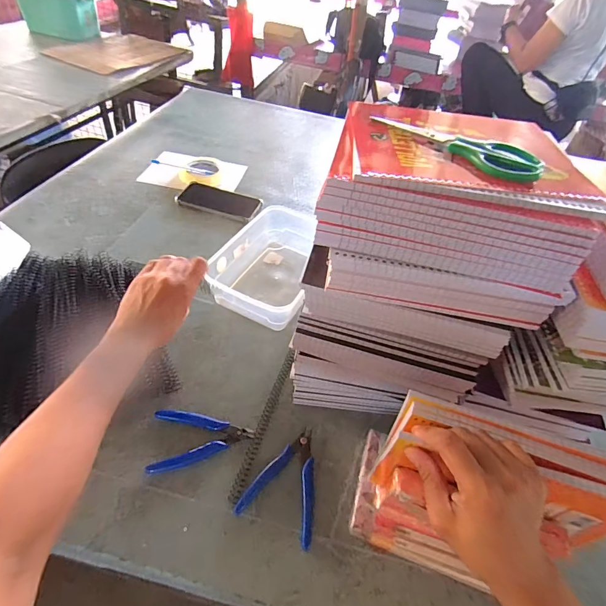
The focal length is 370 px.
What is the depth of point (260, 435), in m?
0.472
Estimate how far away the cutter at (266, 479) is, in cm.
42.9
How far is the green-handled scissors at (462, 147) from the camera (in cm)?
32.6
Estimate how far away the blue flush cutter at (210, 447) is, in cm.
45.5
